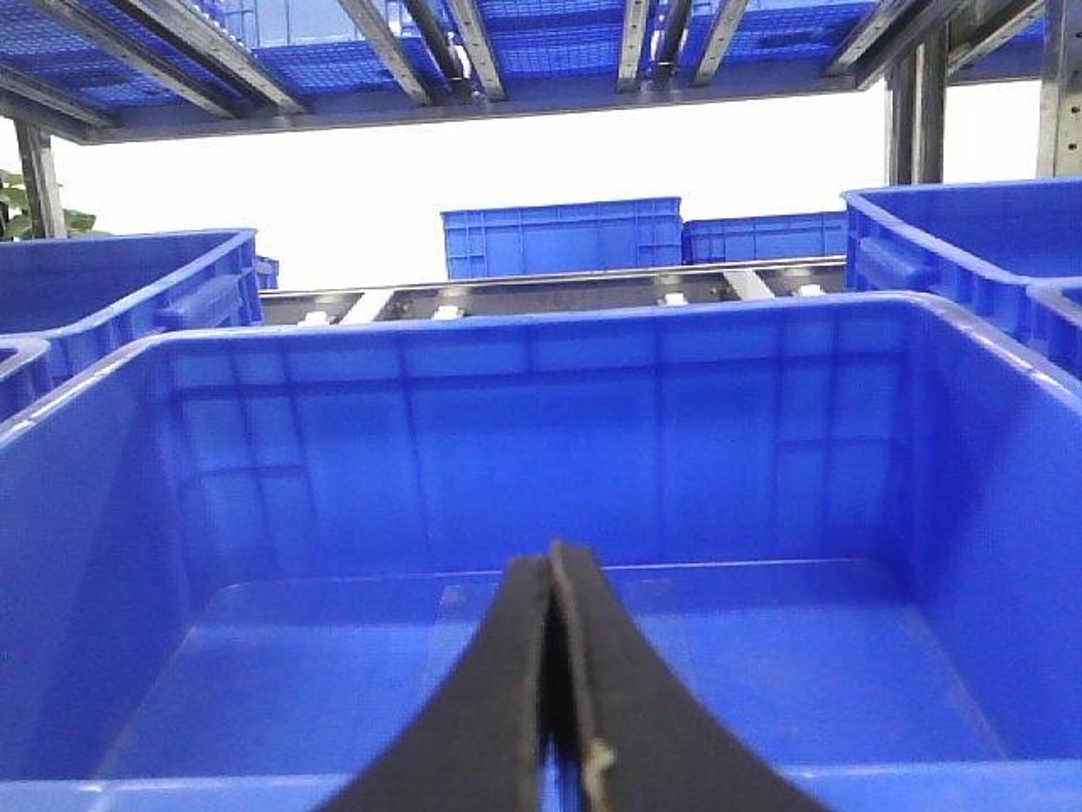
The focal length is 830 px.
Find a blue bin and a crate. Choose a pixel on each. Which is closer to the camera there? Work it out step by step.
Blue bin: at (261, 525), depth ≈ 49.4 cm
Crate: at (611, 235), depth ≈ 150.7 cm
Comparison: 49.4 < 150.7
Closer: blue bin
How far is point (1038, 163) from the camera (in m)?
1.160
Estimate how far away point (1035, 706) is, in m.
0.336
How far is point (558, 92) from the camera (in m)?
2.018
